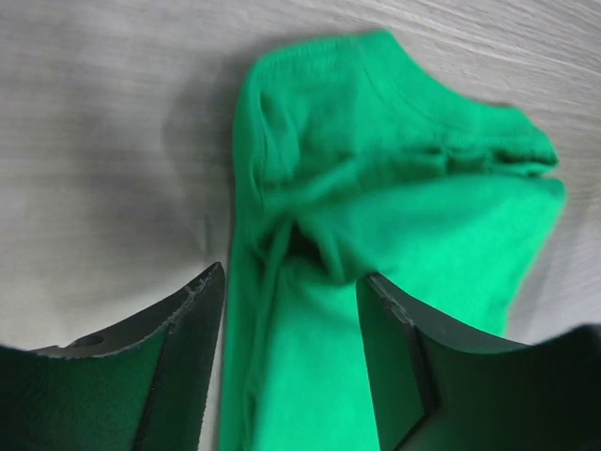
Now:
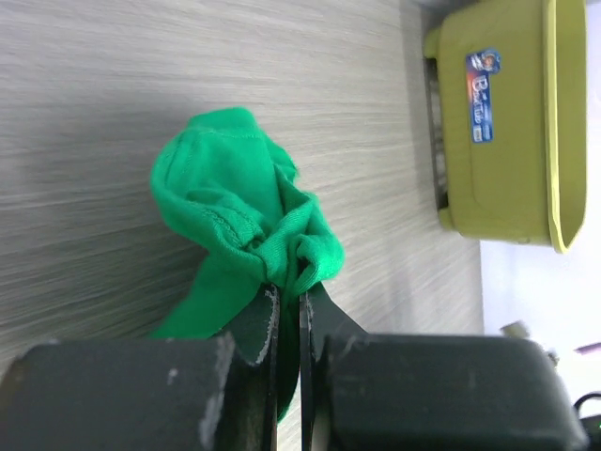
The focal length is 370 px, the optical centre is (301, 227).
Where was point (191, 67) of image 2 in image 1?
out of view
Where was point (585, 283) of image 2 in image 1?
out of view
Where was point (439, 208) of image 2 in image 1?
out of view
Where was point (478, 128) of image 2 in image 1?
out of view
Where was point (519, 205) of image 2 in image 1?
out of view
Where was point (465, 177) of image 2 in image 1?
out of view
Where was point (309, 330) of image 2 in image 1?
on the gripper
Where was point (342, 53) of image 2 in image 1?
out of view
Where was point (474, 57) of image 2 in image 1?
out of view
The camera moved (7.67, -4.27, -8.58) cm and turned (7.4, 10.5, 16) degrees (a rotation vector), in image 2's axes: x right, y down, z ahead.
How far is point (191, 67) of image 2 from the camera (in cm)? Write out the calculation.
In image 1: out of view, so can't triangulate
Depth ≈ 28.0 cm
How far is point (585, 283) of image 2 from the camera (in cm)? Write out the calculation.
In image 1: out of view, so can't triangulate
Depth ≈ 68.4 cm
